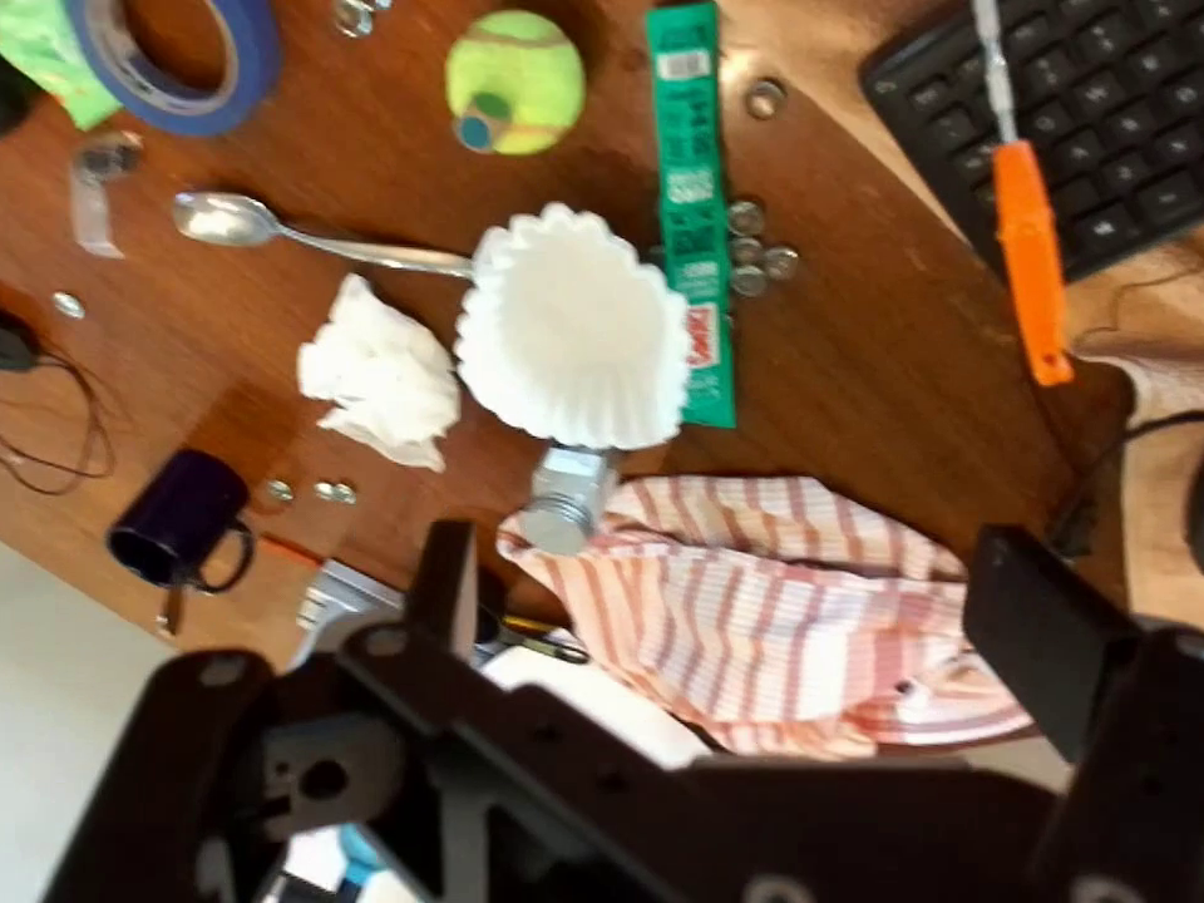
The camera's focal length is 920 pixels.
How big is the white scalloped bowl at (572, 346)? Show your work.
Physical size ≈ 12.6 cm
Opposite edges: (465, 299), (687, 356)
Size in pixels = √((687 - 465)² + (356 - 299)²) = 229 px
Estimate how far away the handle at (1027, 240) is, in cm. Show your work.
Physical size ≈ 10.1 cm
Opposite edges: (1011, 144), (1053, 384)
Size in pixels = √((1053 - 1011)² + (384 - 144)²) = 244 px
Distance = focal length · physical size / size in pixels = 920 · 10.1 / 244 = 38.1 cm
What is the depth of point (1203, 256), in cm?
40.9
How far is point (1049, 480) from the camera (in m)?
0.541
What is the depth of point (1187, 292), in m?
0.413
